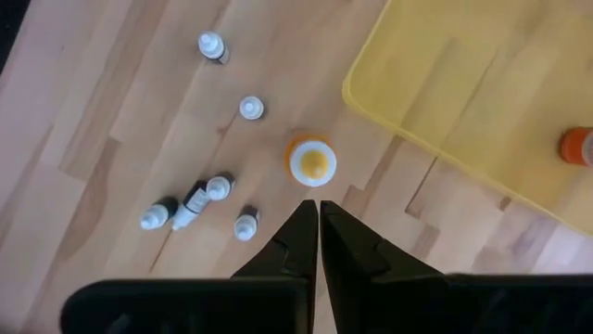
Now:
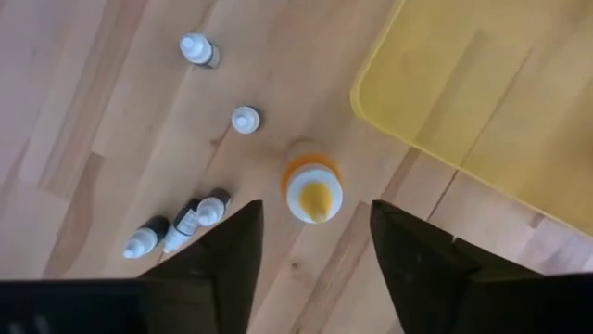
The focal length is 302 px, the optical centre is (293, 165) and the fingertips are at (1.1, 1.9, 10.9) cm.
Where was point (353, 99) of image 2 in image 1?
[345, 89]
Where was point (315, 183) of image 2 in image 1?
[315, 151]
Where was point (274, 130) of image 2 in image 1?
[275, 119]
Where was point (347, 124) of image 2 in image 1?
[339, 116]
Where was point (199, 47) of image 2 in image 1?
[215, 43]
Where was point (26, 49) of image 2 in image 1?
[56, 46]
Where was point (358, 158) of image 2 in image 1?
[349, 146]
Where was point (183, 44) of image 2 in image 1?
[202, 40]
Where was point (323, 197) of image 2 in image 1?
[321, 163]
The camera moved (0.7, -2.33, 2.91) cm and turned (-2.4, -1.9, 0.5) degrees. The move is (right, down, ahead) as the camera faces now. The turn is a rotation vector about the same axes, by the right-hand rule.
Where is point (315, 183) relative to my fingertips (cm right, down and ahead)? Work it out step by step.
Match in image 1: (315, 151)
Lens distortion: small
With the camera's turn undone = (315, 151) rotated by (2.4, 1.9, -0.5) degrees = (325, 138)
Disparity in y = 138 - 183 = -45 px
Pixels from centre = 138 - 165 = -27 px
Depth = (focal length * move down - pixels from centre * move ahead) / disparity = (302 * (-2.33) - (-27) * 2.91) / (-45) = (-703.66 - (-78.57)) / (-45) = -625.09 / (-45) = 13.9 cm
Right of the camera = (x - centre x) * depth / focal length = (315 - 293) * 13.9 / 302 = 1.0 cm
Down from the camera = (y - centre y) * depth / focal length = (183 - 165) * 13.9 / 302 = 0.8 cm
Offset = (right, down, depth) - fingertips = (1.0, 0.8, 13.9) - (1.1, 1.9, 10.9) = (-0.1, -1.1, 3.0) cm
Is that point where the fingertips would close? no
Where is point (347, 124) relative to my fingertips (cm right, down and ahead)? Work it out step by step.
Match in image 1: (339, 116)
Lens distortion: small
With the camera's turn undone = (339, 116) rotated by (2.4, 1.9, -0.5) degrees = (349, 102)
Disparity in y = 102 - 124 = -22 px
Pixels from centre = 102 - 165 = -63 px
Depth = (focal length * move down - pixels from centre * move ahead) / disparity = (302 * (-2.33) - (-63) * 2.91) / (-22) = (-703.66 - (-183.33)) / (-22) = -520.33 / (-22) = 23.7 cm
Right of the camera = (x - centre x) * depth / focal length = (347 - 293) * 23.7 / 302 = 4.2 cm
Down from the camera = (y - centre y) * depth / focal length = (124 - 165) * 23.7 / 302 = -3.2 cm
Offset = (right, down, depth) - fingertips = (4.2, -3.2, 23.7) - (1.1, 1.9, 10.9) = (3.1, -5.1, 12.8) cm
Is that point where the fingertips would close? no
